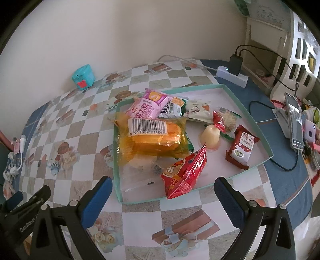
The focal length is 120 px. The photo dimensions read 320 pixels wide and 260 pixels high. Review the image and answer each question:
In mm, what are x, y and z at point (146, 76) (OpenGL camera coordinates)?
(-56, 230, -392)

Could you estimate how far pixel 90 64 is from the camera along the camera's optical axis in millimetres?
395

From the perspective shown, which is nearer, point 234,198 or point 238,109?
point 234,198

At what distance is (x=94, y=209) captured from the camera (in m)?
0.068

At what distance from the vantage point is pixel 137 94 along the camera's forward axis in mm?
334

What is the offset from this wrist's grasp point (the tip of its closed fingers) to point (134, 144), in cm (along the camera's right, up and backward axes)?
(-3.6, 3.2, -2.1)

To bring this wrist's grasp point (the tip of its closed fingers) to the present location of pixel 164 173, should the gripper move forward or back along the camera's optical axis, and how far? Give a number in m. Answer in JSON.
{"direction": "forward", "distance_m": 0.024}

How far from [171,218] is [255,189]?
0.162 metres

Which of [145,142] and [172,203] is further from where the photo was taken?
[172,203]

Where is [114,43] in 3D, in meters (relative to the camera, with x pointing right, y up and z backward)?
(-0.190, 0.389, -0.349)

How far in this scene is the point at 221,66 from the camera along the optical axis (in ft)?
1.163

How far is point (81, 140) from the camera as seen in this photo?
0.882 feet

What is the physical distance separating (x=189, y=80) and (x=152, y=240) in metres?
0.416

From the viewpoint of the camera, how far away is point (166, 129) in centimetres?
16.0

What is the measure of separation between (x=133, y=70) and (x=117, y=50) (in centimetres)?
11.8

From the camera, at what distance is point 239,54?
25.7 cm

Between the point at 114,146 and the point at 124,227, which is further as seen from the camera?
the point at 114,146

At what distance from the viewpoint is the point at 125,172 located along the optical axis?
0.693 feet

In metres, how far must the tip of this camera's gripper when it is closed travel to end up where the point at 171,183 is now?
0.017

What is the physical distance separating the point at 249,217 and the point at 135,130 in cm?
14.2

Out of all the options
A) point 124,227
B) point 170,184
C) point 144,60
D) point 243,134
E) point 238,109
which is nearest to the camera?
point 170,184

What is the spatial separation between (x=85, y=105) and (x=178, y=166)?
378 mm

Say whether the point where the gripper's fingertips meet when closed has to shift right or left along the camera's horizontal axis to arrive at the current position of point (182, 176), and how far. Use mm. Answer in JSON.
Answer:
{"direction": "right", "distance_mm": 21}

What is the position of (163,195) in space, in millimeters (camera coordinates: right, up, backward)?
(3, -88, -185)

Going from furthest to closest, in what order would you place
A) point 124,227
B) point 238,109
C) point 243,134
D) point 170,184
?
point 238,109 > point 243,134 > point 124,227 > point 170,184

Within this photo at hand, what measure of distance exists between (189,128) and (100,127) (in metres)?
0.213

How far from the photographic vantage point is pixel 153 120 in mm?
159
